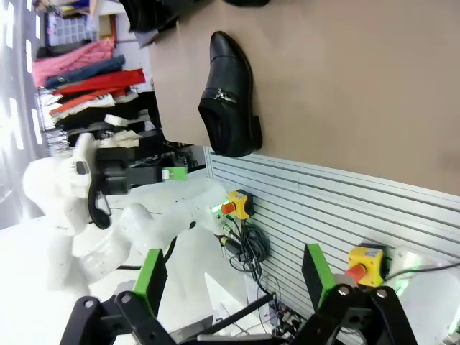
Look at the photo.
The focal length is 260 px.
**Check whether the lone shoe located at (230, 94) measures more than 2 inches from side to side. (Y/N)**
Y

